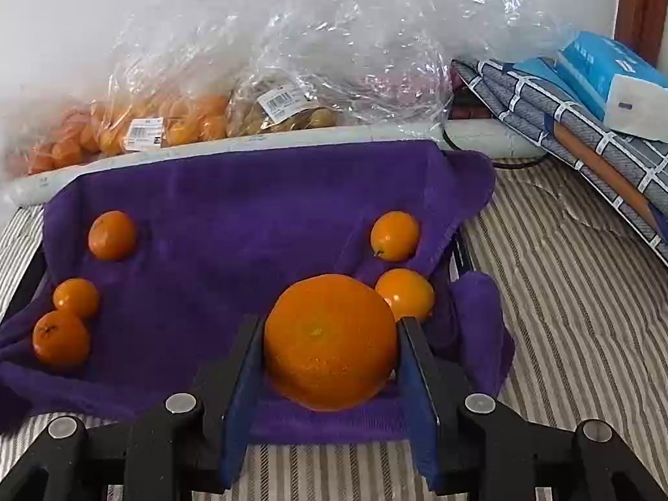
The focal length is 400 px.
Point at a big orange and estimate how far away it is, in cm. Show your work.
Pixel: (331, 344)
Endpoints: (264, 346), (396, 338)
Apparent size = √((396 − 264)² + (346 − 338)²) = 132 px
Real size ≈ 3.6 cm
Depth = focal length × real size ÷ apparent size = 400 × 3.6 ÷ 132 = 10.9 cm
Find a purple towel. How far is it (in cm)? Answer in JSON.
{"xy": [237, 226], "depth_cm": 30.0}
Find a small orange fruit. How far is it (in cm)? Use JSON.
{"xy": [59, 335], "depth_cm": 21.0}
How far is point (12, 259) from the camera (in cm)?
31.8
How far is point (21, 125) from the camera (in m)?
0.35
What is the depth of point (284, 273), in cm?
26.1
